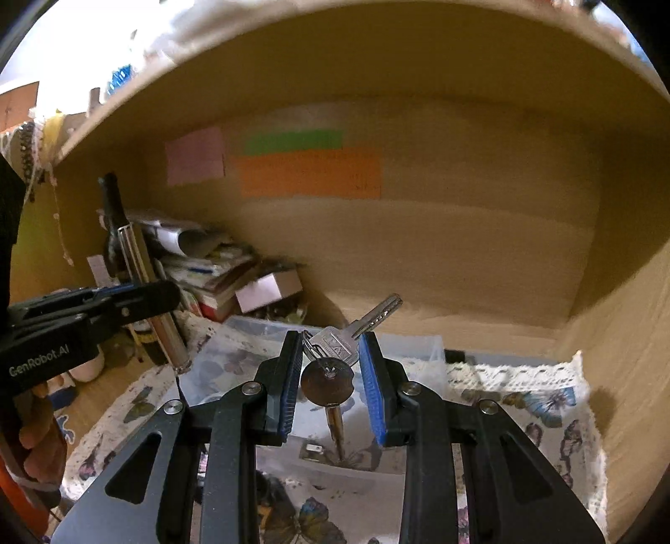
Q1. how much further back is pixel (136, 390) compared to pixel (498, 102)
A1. 7.7cm.

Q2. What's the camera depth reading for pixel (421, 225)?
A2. 30.0cm.

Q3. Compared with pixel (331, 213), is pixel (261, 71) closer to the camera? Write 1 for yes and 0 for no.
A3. 1

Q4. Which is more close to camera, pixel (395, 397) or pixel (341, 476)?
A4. Pixel (395, 397).

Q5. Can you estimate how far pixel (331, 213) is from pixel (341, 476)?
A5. 30.7cm.

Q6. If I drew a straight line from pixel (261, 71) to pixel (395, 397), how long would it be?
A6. 32.3cm.

